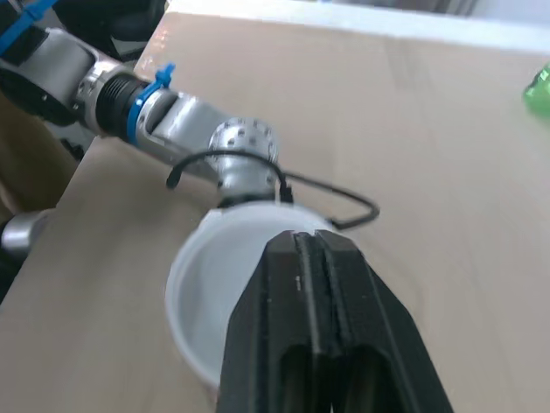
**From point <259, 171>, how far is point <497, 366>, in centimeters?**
24.2 cm

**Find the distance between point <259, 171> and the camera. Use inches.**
10.4 in

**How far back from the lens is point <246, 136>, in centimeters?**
27.2 cm

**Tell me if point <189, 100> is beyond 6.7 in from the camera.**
Yes

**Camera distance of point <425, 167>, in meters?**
0.389 m

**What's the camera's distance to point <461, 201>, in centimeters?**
36.2 cm

